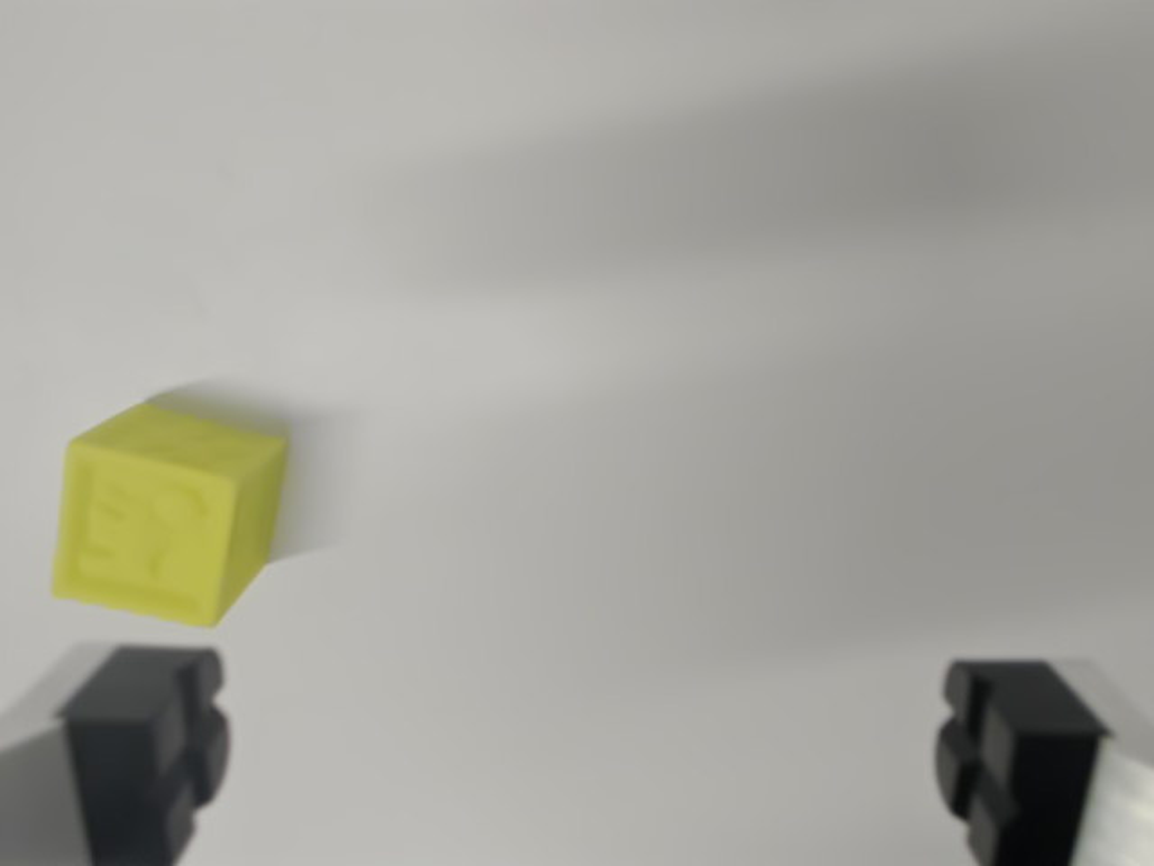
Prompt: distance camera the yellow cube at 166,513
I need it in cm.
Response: 29.8 cm

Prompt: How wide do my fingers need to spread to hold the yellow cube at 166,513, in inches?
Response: 2.8 in

